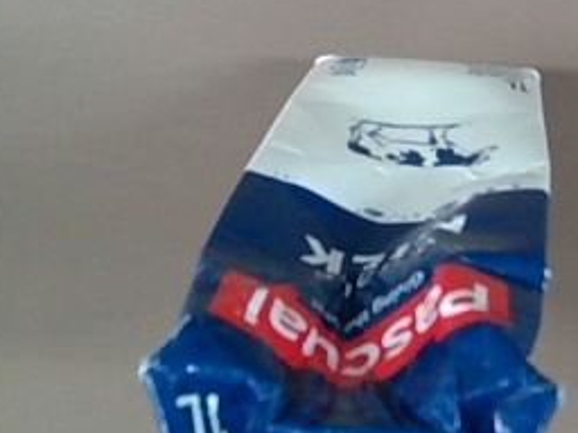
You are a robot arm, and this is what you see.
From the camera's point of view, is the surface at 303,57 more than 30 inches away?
no
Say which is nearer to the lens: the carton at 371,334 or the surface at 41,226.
The carton at 371,334 is closest.
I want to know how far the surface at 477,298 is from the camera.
13.3 centimetres.
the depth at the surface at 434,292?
It's roughly 13.4 centimetres from the lens.
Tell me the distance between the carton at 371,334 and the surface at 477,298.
It's about 1.7 centimetres.
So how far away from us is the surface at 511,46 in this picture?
31.7 centimetres or so.
